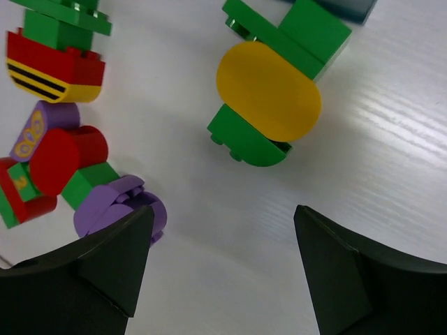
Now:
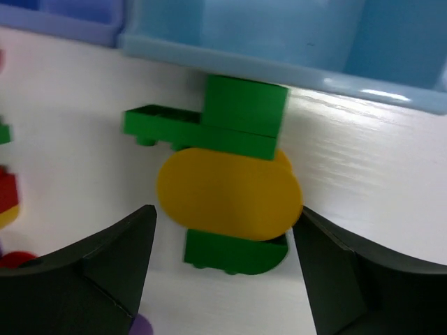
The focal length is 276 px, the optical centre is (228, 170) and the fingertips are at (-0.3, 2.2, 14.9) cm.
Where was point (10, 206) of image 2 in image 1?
[94, 85]
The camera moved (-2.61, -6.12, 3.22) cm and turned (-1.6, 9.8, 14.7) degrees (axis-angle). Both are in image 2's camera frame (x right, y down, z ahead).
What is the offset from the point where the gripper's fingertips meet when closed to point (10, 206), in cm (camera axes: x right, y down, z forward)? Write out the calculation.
Match in image 1: (94, 85)
Lens distortion: small
Corrected for the turn = (94, 85) rotated by (1.6, -9.8, -14.7) degrees = (7, 114)
Shift in y = 114 − 206 = -92 px
Pixels from centre = 114 − 170 = -56 px
Depth = (focal length × move down − pixels from centre × move ahead) / shift = (276 × (-6.12) − (-56) × 3.22) / (-92) = (-1689.12 − (-180.32)) / (-92) = -1508.8 / (-92) = 16.4 cm
Right of the camera ≈ -13.2 cm
Down from the camera ≈ 2.2 cm
Offset = (right, down, depth) − fingertips = (-13.2, 2.2, 16.4) − (-0.3, 2.2, 14.9) = (-12.9, 0.0, 1.5) cm
Is that point where the fingertips would close? no
